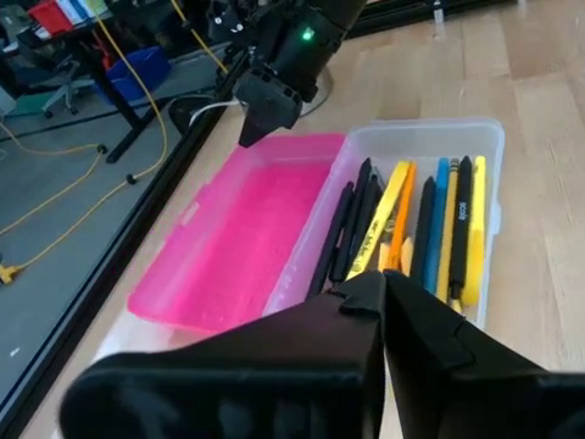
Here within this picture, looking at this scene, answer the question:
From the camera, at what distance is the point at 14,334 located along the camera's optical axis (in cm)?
192.1

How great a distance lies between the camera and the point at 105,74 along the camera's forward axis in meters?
2.93

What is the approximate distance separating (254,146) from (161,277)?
0.16 metres

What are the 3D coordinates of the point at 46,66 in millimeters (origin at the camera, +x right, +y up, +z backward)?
(-1425, 894, -2458)

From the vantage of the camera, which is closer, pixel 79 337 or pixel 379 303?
pixel 379 303

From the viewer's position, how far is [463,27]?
50.2 centimetres

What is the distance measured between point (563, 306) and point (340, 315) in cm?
21.6

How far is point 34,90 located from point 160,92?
187.5 centimetres

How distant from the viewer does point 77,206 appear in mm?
2609

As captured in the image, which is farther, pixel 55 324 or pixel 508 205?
pixel 55 324

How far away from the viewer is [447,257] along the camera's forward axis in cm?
25.0

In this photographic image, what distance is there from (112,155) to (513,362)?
3.19 meters

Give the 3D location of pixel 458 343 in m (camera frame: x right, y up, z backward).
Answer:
(0.028, -0.021, -0.064)

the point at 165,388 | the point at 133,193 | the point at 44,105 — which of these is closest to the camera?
the point at 165,388

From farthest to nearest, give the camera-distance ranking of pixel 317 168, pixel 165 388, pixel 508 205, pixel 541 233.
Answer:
pixel 317 168 > pixel 508 205 > pixel 541 233 > pixel 165 388

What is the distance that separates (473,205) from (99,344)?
0.33 meters

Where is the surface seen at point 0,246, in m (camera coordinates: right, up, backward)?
(-1.790, -0.170, -2.614)

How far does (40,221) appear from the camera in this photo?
265.8cm

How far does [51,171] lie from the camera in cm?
319.3

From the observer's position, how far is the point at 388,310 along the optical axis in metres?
0.09

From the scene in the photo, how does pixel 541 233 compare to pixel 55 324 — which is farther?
pixel 55 324

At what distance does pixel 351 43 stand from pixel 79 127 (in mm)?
3652

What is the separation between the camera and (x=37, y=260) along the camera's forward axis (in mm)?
2320
